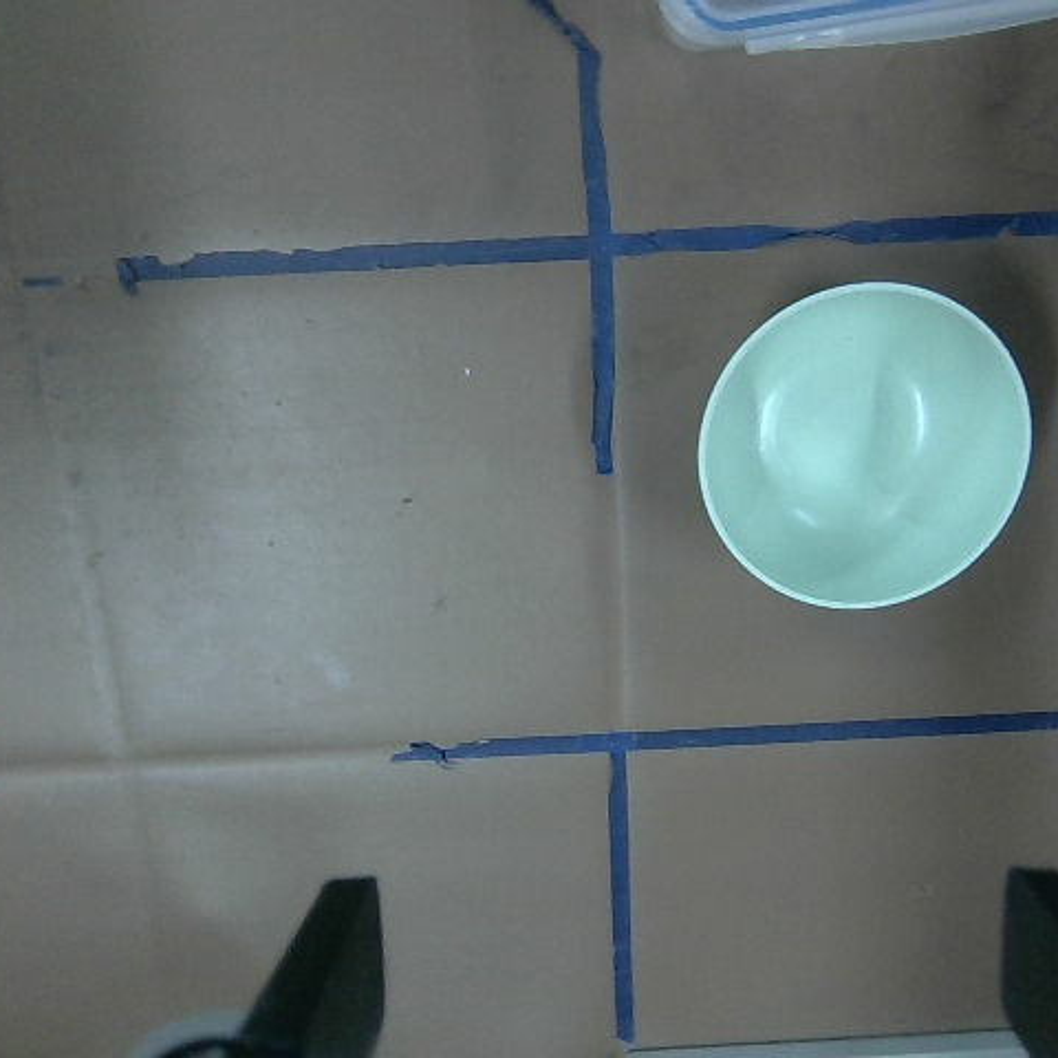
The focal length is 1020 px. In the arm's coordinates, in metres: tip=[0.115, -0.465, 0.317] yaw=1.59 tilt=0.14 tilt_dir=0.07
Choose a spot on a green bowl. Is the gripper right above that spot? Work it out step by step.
Green bowl: at (867, 424)
Going straight down, the gripper lands at: (633, 496)
Gap right in the image ≈ 0.105 m
Gap up in the image ≈ 0.034 m
Image right, in the arm's axes = (cos(yaw), sin(yaw)) = (cos(1.59), sin(1.59)) = (-0.019, 1.000)
Image up, in the arm's axes = (-sin(yaw), cos(yaw)) = (-1.000, -0.019)
Move = gap right × image right + gap up × image up = 0.105 × (-0.019, 1.000) + 0.034 × (-1.000, -0.019) = (-0.036, 0.104) m
Goal = tip + move = (0.115, -0.465) + (-0.036, 0.104) = (0.079, -0.361) m
Distance to move = √((-0.036)² + 0.104²) = 0.110 m
Lined up (within 0.02 m)? 0.110 ≥ 0.02, so no
